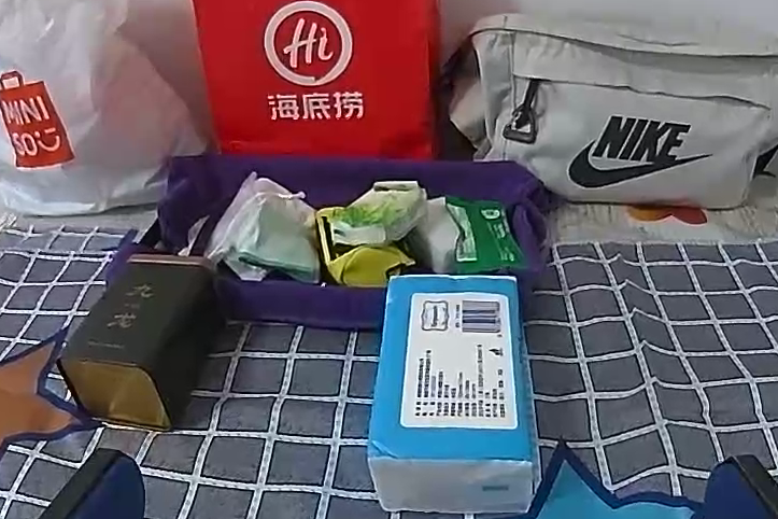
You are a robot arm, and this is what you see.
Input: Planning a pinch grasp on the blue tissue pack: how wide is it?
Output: Approx. 9.1 cm.
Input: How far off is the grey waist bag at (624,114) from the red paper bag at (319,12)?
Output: Approx. 30.1 cm.
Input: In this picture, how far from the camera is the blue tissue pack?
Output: Approx. 36.5 cm.
